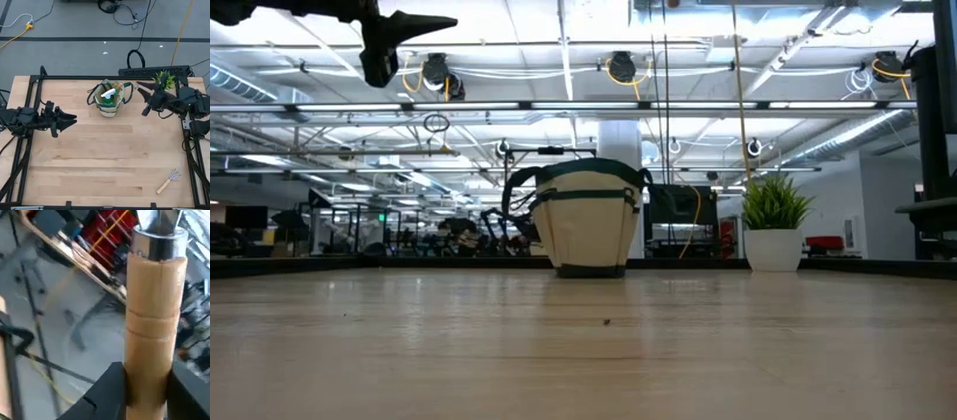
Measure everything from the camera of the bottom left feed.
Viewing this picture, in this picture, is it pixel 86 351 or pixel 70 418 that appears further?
pixel 86 351

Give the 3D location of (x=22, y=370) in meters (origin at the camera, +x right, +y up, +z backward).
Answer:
(-0.639, -0.433, -2.183)

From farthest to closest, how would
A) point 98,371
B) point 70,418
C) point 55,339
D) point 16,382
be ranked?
point 98,371 > point 55,339 > point 16,382 > point 70,418

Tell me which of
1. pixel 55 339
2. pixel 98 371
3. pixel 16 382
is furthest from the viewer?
pixel 98 371

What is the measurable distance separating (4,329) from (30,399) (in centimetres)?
140.7

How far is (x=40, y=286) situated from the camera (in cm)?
362.9

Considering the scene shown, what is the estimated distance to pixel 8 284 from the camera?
9.928 ft

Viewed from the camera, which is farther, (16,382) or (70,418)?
(16,382)

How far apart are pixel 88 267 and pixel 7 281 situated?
983 mm

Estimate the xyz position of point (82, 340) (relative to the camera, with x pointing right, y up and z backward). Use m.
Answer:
(-0.276, -0.325, -3.469)

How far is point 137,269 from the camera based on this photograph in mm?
83

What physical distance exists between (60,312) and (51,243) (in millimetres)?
1390

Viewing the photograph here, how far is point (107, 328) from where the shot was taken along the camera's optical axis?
178.38 inches

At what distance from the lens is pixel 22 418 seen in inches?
23.01

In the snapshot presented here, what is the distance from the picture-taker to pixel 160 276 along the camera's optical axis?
0.081m

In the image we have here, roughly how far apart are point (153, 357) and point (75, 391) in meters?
2.572

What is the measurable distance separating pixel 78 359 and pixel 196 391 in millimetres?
3023

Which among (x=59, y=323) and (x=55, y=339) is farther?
(x=59, y=323)

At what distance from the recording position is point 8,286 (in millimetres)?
2995

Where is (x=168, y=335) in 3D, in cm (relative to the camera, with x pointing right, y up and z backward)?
(2.1, -0.7, -8.9)

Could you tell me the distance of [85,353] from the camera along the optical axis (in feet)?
10.724

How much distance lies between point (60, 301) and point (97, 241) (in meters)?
1.178

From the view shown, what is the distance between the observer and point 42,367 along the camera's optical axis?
2410 millimetres
